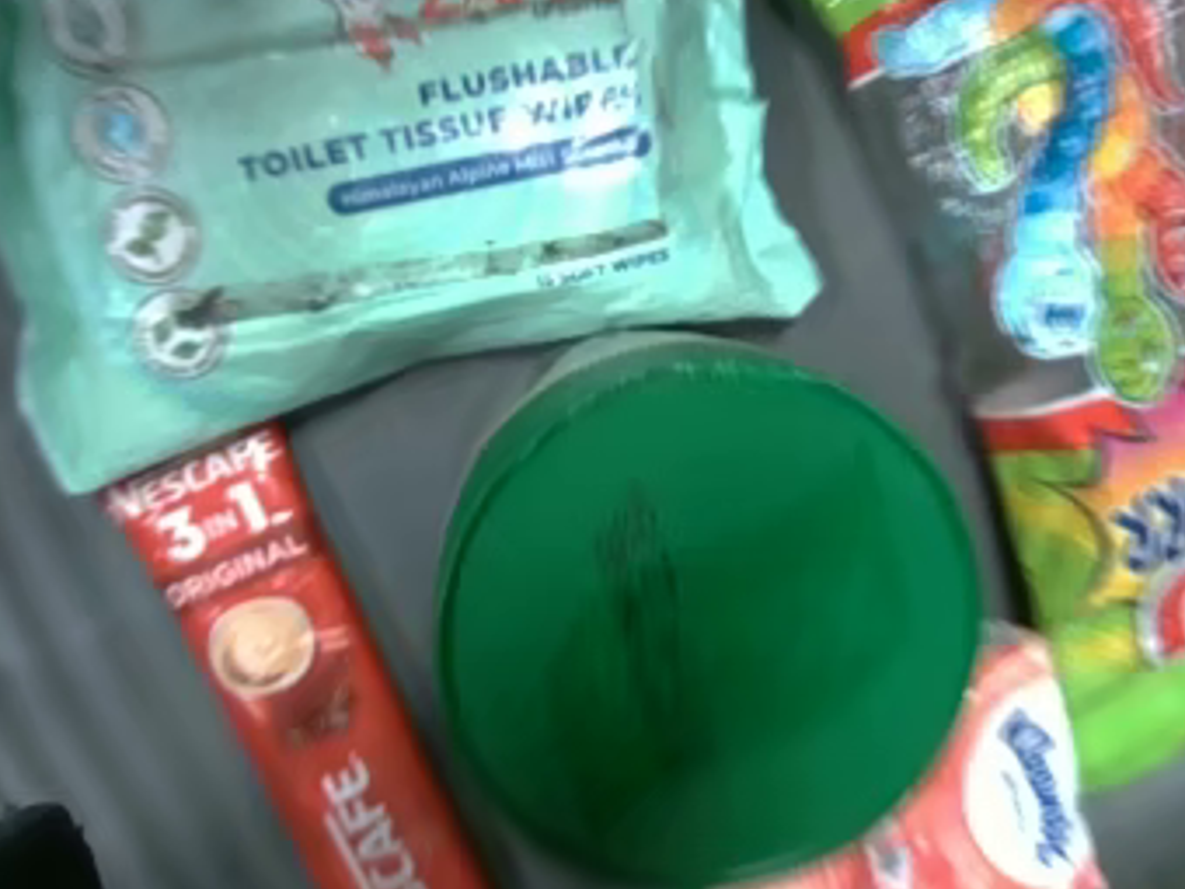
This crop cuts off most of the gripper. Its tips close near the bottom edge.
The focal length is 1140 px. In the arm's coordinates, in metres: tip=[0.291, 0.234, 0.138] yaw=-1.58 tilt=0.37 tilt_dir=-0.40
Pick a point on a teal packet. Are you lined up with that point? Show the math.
Teal packet: pixel (371, 127)
Spot straight below the gripper: (632, 722)
Gap right in the image ≈ -0.035 m
Gap up in the image ≈ 0.075 m
Image right, in the arm's axes = (cos(yaw), sin(yaw)) = (cos(-1.58), sin(-1.58)) = (-0.009, -1.000)
Image up, in the arm's axes = (-sin(yaw), cos(yaw)) = (1.000, -0.009)
Move = gap right × image right + gap up × image up = -0.035 × (-0.009, -1.000) + 0.075 × (1.000, -0.009) = (0.075, 0.034) m
Goal = tip + move = (0.291, 0.234) + (0.075, 0.034) = (0.366, 0.268) m
Distance to move = √(0.075² + 0.034²) = 0.082 m
Lined up (within 0.02 m)? 0.082 ≥ 0.02, so no
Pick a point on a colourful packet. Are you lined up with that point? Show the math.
Colourful packet: pixel (974, 866)
Spot straight below the gripper: (632, 722)
Gap right in the image ≈ 0.067 m
Gap up in the image ≈ -0.049 m
Image right, in the arm's axes = (cos(yaw), sin(yaw)) = (cos(-1.58), sin(-1.58)) = (-0.009, -1.000)
Image up, in the arm's axes = (-sin(yaw), cos(yaw)) = (1.000, -0.009)
Move = gap right × image right + gap up × image up = 0.067 × (-0.009, -1.000) + (-0.049) × (1.000, -0.009) = (-0.050, -0.067) m
Goal = tip + move = (0.291, 0.234) + (-0.050, -0.067) = (0.241, 0.167) m
Distance to move = √((-0.050)² + (-0.067)²) = 0.084 m
Lined up (within 0.02 m)? 0.084 ≥ 0.02, so no
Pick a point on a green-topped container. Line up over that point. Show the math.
Green-topped container: pixel (709, 566)
Spot straight below the gripper: (632, 722)
Gap right in the image ≈ 0.009 m
Gap up in the image ≈ 0.018 m
Image right, in the arm's axes = (cos(yaw), sin(yaw)) = (cos(-1.58), sin(-1.58)) = (-0.009, -1.000)
Image up, in the arm's axes = (-sin(yaw), cos(yaw)) = (1.000, -0.009)
Move = gap right × image right + gap up × image up = 0.009 × (-0.009, -1.000) + 0.018 × (1.000, -0.009) = (0.018, -0.009) m
Goal = tip + move = (0.291, 0.234) + (0.018, -0.009) = (0.309, 0.225) m
Distance to move = √(0.018² + (-0.009)²) = 0.02012 m
Already lined up (within 0.02 m)? 0.02012 ≥ 0.02, so no
